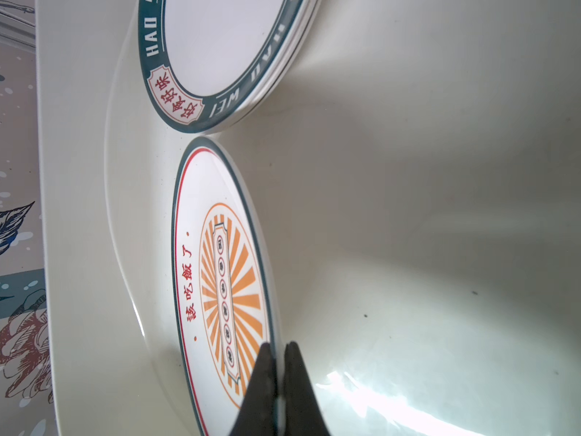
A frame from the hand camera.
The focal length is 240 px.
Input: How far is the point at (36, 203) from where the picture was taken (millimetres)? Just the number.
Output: 515
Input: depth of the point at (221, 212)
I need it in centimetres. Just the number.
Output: 14.9
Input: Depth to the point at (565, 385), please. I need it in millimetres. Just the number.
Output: 90
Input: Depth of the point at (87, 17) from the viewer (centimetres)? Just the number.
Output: 18.9
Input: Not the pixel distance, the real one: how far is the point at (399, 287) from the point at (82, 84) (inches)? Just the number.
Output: 10.5
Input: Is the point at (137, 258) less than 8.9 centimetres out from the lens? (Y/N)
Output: N
